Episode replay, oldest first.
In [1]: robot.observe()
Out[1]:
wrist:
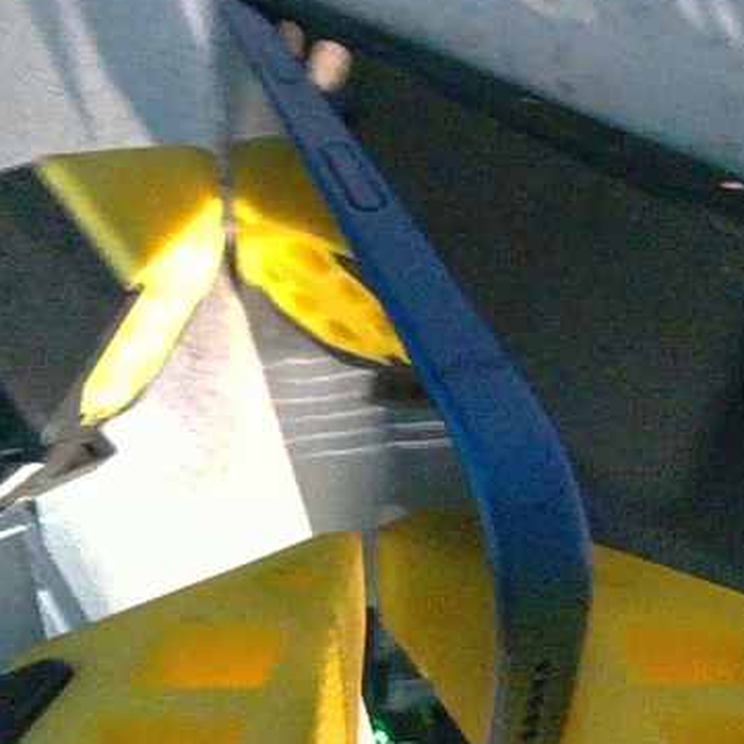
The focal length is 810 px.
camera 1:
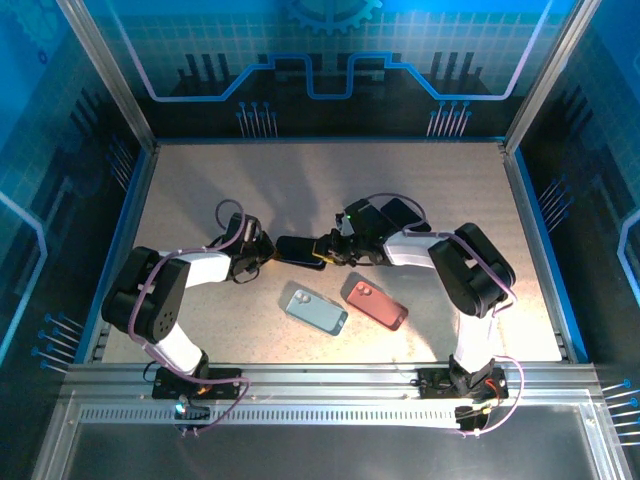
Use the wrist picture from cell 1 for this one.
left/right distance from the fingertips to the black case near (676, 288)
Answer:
right by 29 millimetres
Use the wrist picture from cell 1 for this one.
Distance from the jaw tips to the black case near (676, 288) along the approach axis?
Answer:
21 millimetres
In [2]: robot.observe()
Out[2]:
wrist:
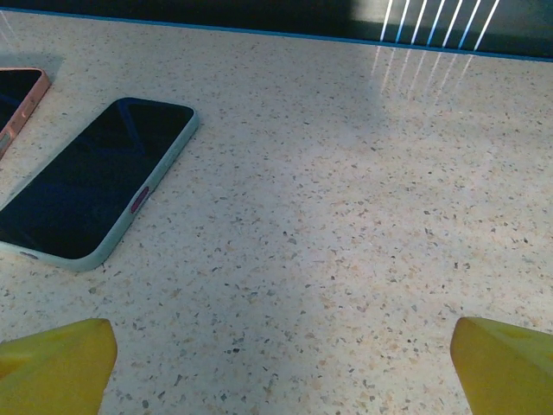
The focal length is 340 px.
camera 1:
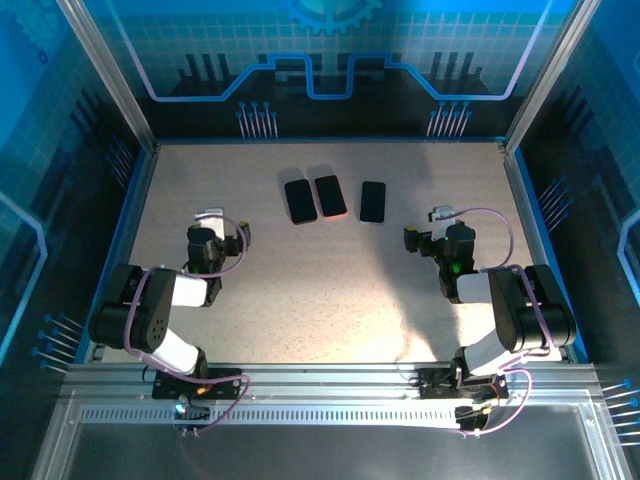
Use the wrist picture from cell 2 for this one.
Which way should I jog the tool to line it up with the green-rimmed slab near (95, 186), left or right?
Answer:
left
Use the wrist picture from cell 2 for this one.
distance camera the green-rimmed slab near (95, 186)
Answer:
210 millimetres
